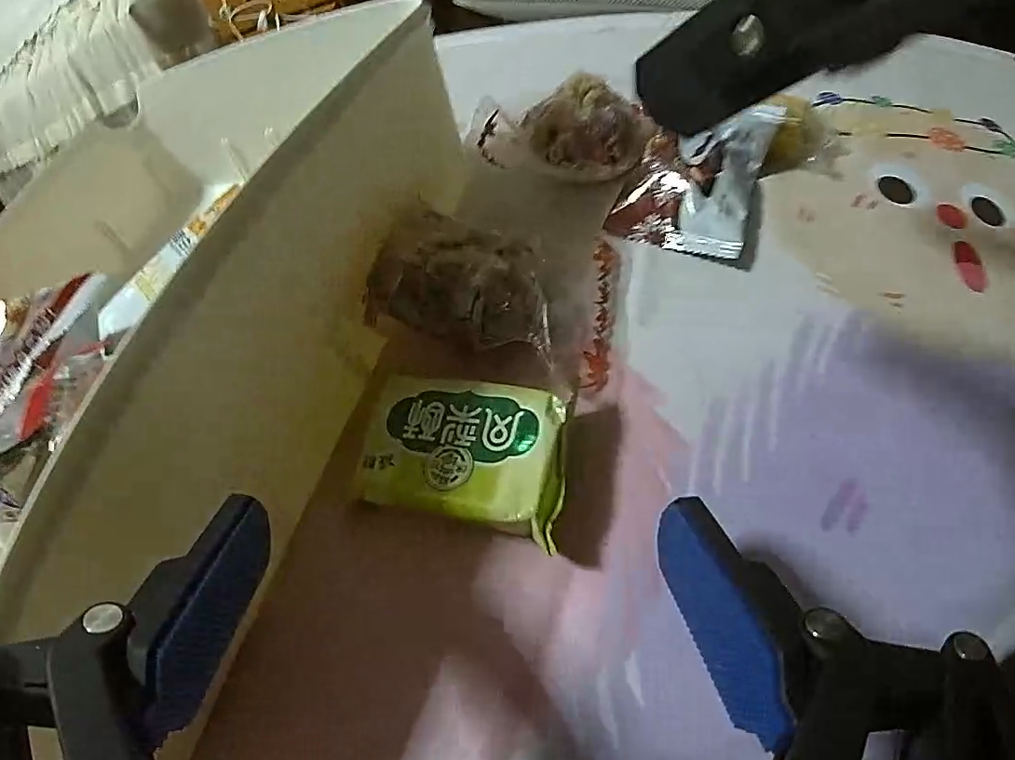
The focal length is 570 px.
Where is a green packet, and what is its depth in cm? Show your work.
Pixel: (466, 450)
Edge pixels: (455, 517), (487, 383)
Apparent span = sqrt((487 - 455)^2 + (517 - 383)^2) = 138 px
Real span ≈ 3.7 cm
Distance = focal length * real span / apparent span = 570 * 3.7 / 138 = 15.3 cm
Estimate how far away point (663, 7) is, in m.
0.316
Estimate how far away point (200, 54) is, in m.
1.179
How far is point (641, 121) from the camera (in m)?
0.213
